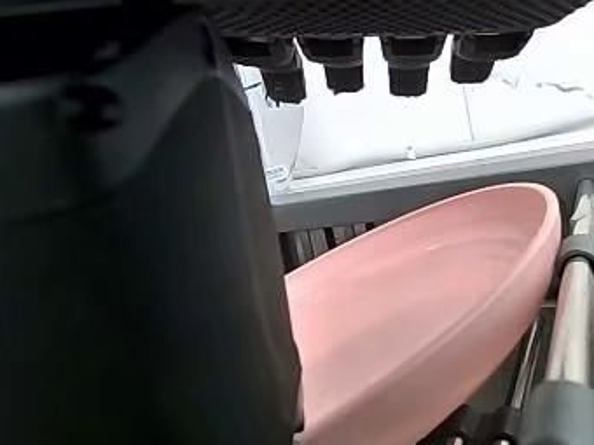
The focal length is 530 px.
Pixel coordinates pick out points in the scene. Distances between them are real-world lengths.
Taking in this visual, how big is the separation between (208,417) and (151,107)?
0.108 feet

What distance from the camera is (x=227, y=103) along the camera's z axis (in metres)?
0.062

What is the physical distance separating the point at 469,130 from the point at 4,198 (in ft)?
1.251

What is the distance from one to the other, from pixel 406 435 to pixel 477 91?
332 millimetres

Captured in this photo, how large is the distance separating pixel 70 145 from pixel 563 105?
14.68 inches

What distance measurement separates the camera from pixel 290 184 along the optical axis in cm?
46.2

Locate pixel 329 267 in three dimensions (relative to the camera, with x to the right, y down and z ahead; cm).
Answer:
(1.6, 2.1, 25.8)

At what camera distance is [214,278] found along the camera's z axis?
2.31 inches

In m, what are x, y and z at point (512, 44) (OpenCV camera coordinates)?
(0.042, -0.035, 0.097)

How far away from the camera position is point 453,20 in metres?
0.070

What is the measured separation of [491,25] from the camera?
0.238 feet

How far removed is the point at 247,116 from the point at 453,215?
179 millimetres

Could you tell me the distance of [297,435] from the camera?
8.3 cm

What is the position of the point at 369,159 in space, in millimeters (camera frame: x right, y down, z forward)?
(60, -54, 441)

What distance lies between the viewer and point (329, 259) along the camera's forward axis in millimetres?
261

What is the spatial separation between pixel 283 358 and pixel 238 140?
0.029 meters

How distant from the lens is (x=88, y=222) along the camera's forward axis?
0.051 metres

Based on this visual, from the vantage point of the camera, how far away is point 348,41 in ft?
0.339
